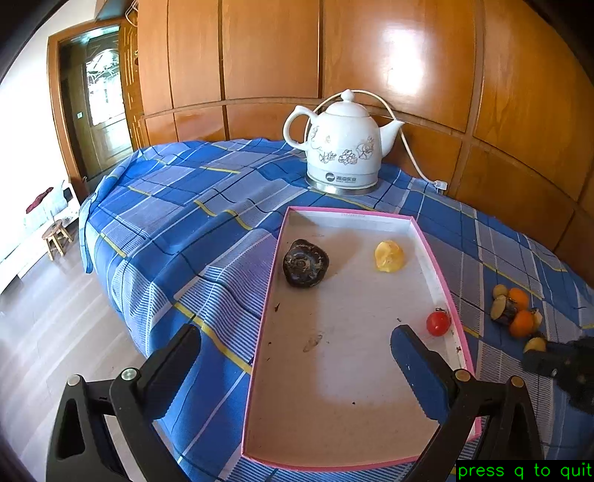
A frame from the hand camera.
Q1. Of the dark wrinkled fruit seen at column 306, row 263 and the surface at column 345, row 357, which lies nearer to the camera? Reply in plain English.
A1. Looking at the dark wrinkled fruit seen at column 306, row 263 and the surface at column 345, row 357, the camera sits closer to the surface at column 345, row 357.

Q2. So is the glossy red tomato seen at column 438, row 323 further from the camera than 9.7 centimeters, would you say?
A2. Yes

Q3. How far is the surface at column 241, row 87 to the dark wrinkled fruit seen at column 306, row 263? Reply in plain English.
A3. The real-world distance between the surface at column 241, row 87 and the dark wrinkled fruit seen at column 306, row 263 is approximately 69.2 centimeters.

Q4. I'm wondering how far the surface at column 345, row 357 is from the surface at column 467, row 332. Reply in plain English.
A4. Taking depth into account, the surface at column 467, row 332 and the surface at column 345, row 357 are 15.6 centimeters apart.

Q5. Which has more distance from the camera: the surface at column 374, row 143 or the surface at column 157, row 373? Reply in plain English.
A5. Ranking the surface at column 157, row 373 and the surface at column 374, row 143 by depth, the farther comes out as the surface at column 374, row 143.

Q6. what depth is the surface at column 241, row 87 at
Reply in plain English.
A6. From the lens, the surface at column 241, row 87 is about 58.0 centimeters away.

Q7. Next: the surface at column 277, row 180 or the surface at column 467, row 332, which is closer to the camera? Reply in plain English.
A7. Looking at the surface at column 277, row 180 and the surface at column 467, row 332, the camera sits closer to the surface at column 467, row 332.

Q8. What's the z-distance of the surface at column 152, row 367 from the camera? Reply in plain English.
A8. The surface at column 152, row 367 has a depth from the camera of 6.6 centimeters.

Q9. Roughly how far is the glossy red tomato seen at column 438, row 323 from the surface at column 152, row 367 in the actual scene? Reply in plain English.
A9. The straight-line distance between the glossy red tomato seen at column 438, row 323 and the surface at column 152, row 367 is 23.0 centimeters.

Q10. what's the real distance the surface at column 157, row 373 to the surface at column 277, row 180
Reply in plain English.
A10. distance from the surface at column 157, row 373 to the surface at column 277, row 180 is roughly 42.7 centimeters

